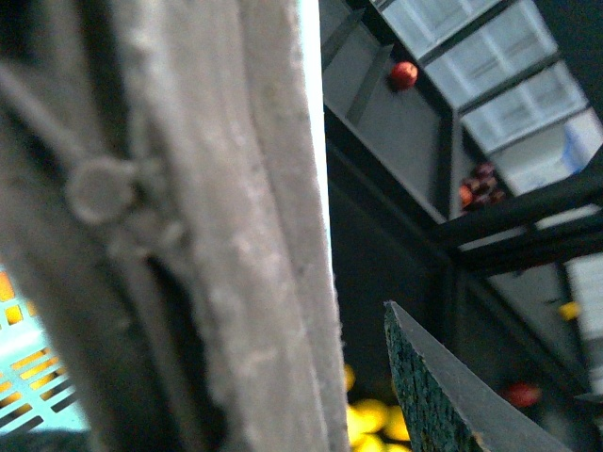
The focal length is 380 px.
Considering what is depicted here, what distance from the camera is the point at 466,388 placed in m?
0.070

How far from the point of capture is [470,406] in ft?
0.215

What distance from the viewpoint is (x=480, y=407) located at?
6.5 cm

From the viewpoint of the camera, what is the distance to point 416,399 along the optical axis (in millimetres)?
81

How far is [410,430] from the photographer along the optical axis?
87mm

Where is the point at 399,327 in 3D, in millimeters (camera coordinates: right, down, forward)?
(24, 23, 90)

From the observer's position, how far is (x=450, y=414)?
67 mm

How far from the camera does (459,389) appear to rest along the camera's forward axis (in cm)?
6.9

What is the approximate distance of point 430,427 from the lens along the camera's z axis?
7.6 centimetres

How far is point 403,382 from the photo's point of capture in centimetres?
8.9
